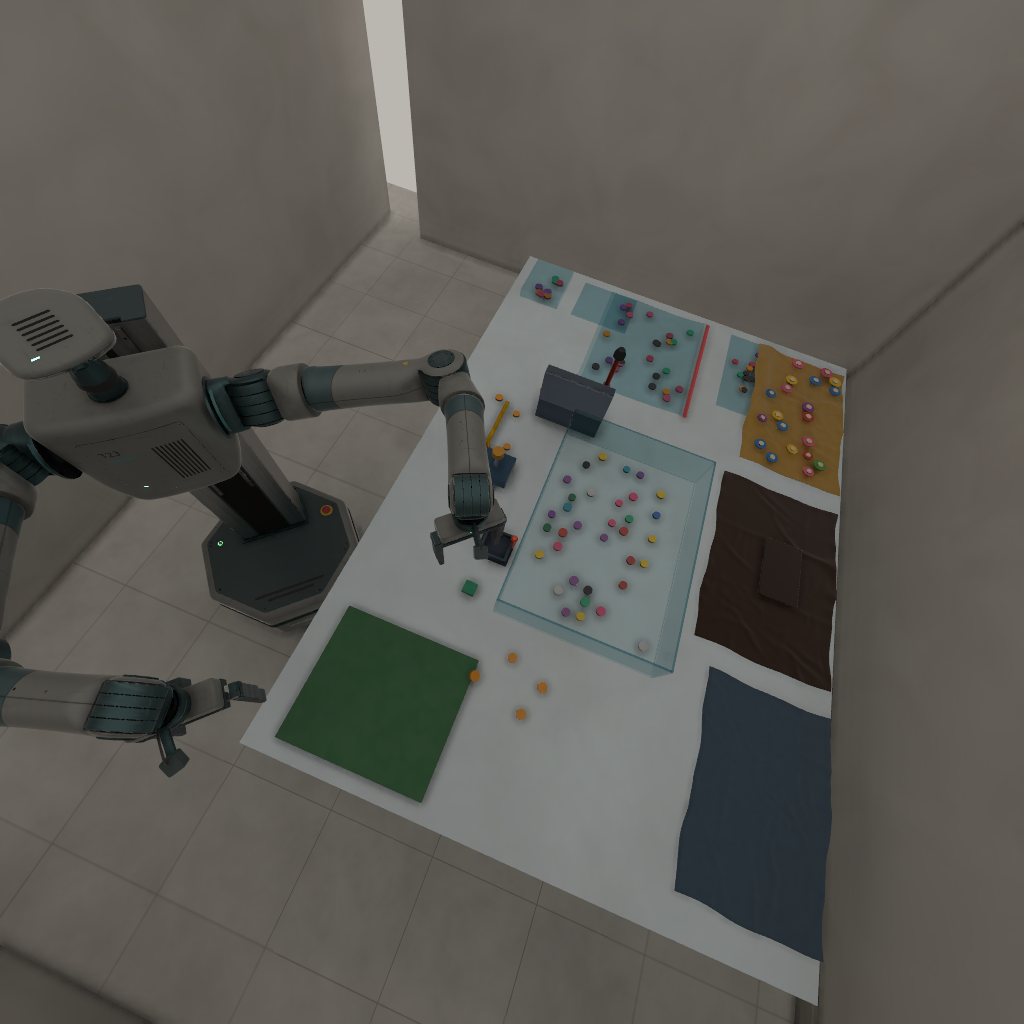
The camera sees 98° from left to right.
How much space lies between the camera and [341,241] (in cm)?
272.9

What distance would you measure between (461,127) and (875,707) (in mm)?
3310

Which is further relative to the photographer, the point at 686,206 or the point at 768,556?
the point at 686,206

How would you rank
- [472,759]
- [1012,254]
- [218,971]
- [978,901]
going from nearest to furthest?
[472,759] → [978,901] → [218,971] → [1012,254]

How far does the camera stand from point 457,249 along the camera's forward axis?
2.990 m

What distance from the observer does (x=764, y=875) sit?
104.3 centimetres

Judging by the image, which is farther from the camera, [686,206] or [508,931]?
[686,206]

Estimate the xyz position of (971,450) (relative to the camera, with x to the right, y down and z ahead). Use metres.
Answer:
(1.766, -0.236, 1.710)

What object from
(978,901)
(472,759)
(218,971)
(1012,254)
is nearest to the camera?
(472,759)

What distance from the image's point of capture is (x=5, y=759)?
1573 millimetres

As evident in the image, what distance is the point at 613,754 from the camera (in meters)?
1.120

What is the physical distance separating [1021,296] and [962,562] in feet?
3.711

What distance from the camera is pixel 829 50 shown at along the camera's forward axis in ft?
5.569

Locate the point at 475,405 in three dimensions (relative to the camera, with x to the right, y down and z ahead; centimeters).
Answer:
(-7.1, -20.7, 86.5)

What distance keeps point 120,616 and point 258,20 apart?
2442 mm

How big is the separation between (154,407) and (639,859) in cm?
142.3

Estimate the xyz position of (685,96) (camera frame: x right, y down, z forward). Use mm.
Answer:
(761, -1823, 1952)

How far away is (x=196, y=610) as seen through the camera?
185.3 centimetres

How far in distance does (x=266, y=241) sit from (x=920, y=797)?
3.450 meters

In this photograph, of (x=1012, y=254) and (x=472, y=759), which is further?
(x=1012, y=254)

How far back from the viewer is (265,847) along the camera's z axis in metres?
1.546

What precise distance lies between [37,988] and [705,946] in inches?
73.96

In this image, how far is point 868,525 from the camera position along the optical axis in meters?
2.089
